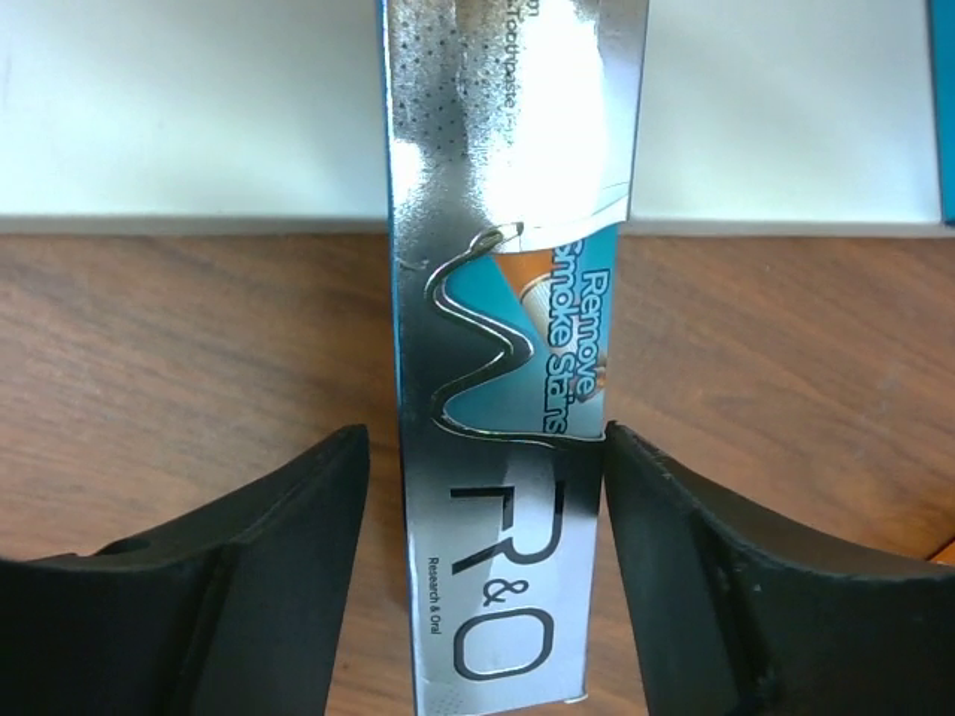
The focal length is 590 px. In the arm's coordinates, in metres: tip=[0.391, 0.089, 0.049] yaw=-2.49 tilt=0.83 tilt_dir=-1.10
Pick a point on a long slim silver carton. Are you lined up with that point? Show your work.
Long slim silver carton: pixel (508, 373)
Spot straight below the gripper: (483, 437)
Gap right in the image ≈ 0.001 m
Gap up in the image ≈ 0.018 m
Image right, in the arm's axes = (cos(yaw), sin(yaw)) = (cos(-2.49), sin(-2.49)) = (-0.795, -0.606)
Image up, in the arm's axes = (-sin(yaw), cos(yaw)) = (0.606, -0.795)
Move = gap right × image right + gap up × image up = 0.001 × (-0.795, -0.606) + 0.018 × (0.606, -0.795) = (0.010, -0.015) m
New position = tip + move = (0.391, 0.089) + (0.010, -0.015) = (0.401, 0.074) m
Length of the move = √(0.010² + (-0.015)²) = 0.018 m
Lined up (within 0.02 m)? 0.018 < 0.02, so yes
